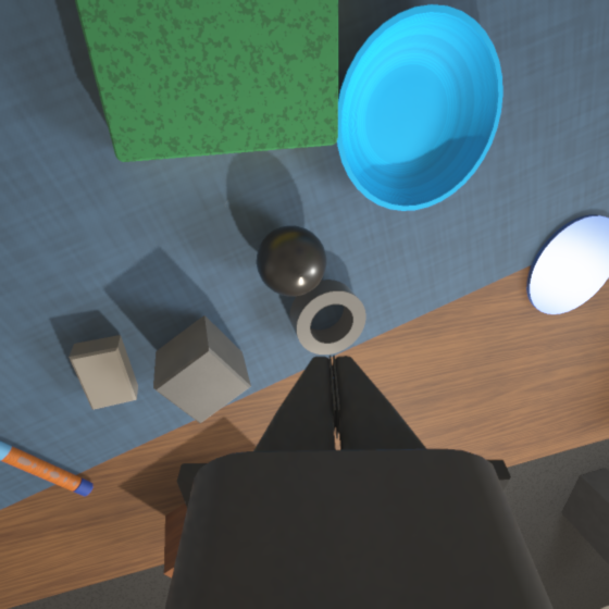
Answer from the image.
Q: How far to go forward till I'm level with the block at x=104, y=371?
A: Roughly 6.5cm.
Q: How far to go forward till I'm level with the coaster at x=570, y=265?
A: Roughly 17.9cm.
Q: How far to go forward till I'm level with the roll of tape at x=332, y=334?
A: Roughly 11.3cm.
Q: How far to go forward till I'm level with the sponge at x=213, y=74?
A: Roughly 10.2cm.
